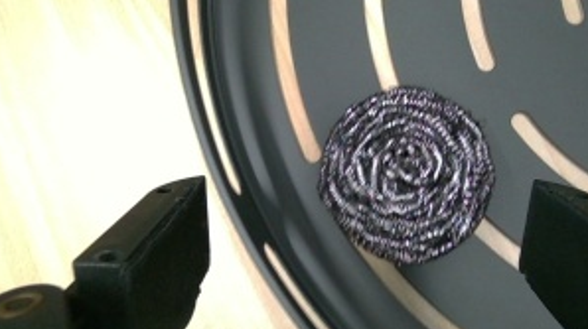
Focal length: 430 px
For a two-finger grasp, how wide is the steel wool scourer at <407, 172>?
~5.6 centimeters
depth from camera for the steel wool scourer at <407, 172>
~13.5 centimeters
